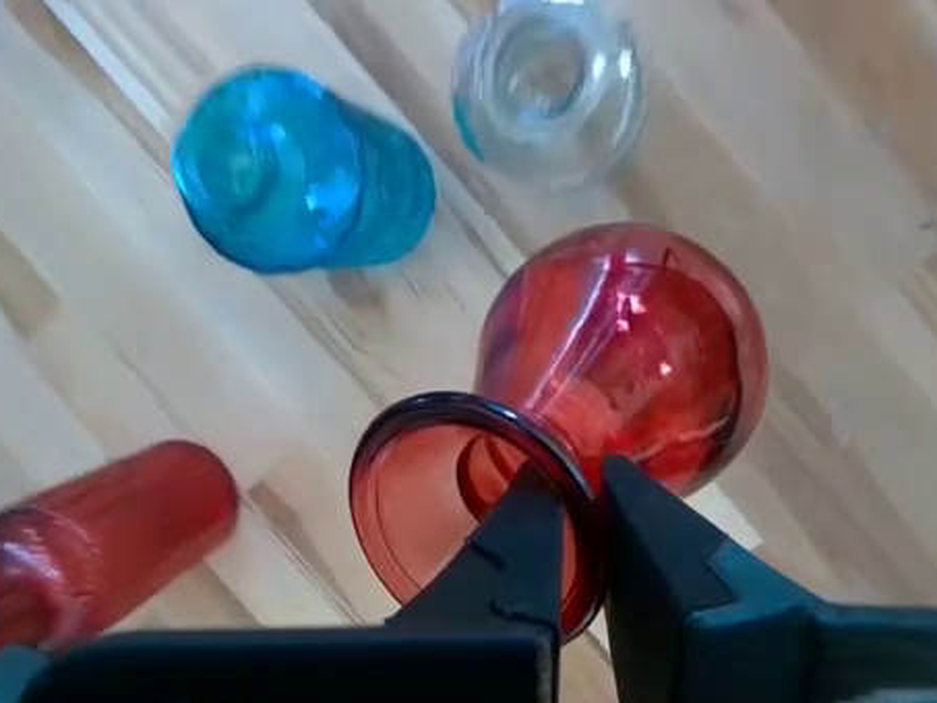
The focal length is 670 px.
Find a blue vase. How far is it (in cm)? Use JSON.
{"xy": [305, 182], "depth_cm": 19.9}
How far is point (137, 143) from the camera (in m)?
0.300
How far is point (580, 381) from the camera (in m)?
0.119
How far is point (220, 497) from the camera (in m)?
0.314
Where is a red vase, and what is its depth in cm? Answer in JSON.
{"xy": [83, 548], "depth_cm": 24.0}
